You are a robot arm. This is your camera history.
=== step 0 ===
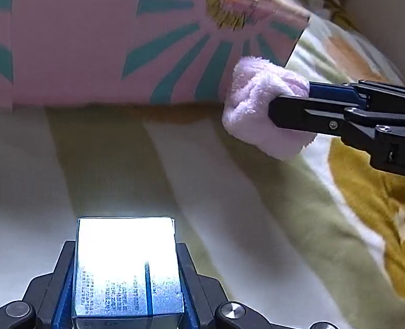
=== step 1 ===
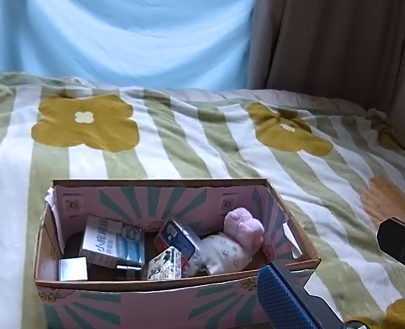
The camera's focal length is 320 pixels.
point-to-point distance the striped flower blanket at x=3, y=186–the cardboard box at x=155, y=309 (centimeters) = 32.1
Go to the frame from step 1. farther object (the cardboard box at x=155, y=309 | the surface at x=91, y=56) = surface at x=91, y=56
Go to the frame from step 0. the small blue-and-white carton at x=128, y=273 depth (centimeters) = 9.1
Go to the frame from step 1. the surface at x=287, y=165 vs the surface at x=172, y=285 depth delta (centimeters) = 45.0
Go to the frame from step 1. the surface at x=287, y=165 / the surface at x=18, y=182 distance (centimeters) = 57.7
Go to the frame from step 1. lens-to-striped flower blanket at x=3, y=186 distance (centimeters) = 42.7
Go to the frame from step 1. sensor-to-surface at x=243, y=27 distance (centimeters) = 117.7
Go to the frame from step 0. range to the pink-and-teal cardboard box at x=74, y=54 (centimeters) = 18.3
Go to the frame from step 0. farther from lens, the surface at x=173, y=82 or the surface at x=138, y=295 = surface at x=173, y=82
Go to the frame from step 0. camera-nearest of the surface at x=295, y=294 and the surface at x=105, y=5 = surface at x=105, y=5
